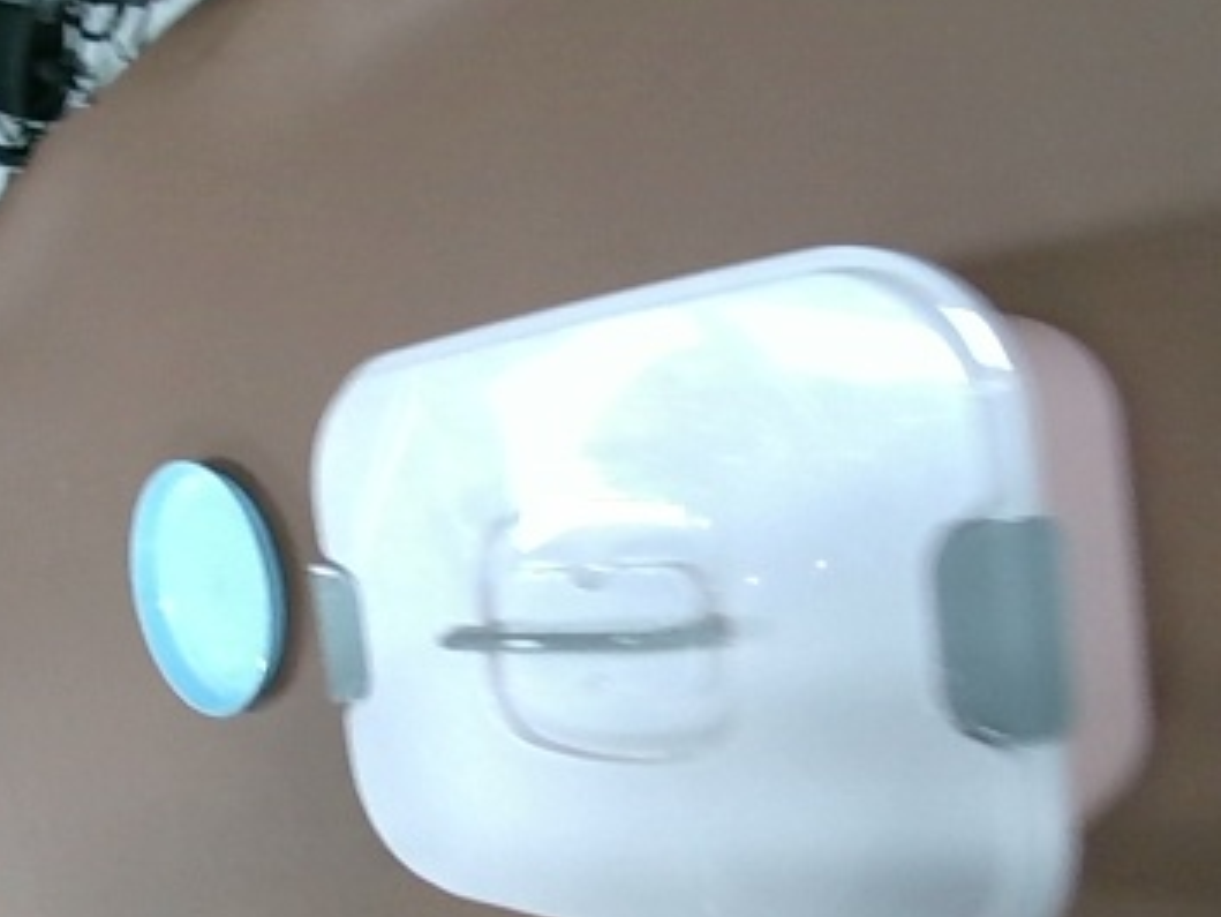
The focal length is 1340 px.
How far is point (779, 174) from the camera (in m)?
0.583
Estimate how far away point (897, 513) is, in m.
0.399
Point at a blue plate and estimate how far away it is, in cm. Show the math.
Pixel: (198, 541)
Edges: (192, 462), (223, 713)
Size in pixels = √((223 − 192)² + (713 − 462)²) = 253 px
Actual size ≈ 18.1 cm
Depth = focal length × actual size ÷ size in pixels = 1340 × 18.1 ÷ 253 = 95.9 cm
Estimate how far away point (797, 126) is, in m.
0.574
